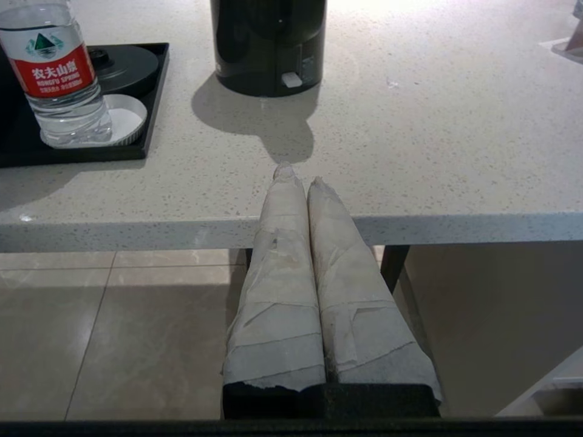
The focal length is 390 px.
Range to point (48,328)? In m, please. Looks like 1.151 m.
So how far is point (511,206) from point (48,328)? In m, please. Best guess: 1.288 m.
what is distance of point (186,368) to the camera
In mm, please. 1091 mm.
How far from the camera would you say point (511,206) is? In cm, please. I'd estimate 30.6 cm.
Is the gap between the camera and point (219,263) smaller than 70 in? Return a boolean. true
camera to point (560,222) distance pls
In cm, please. 31.0 cm from the camera.
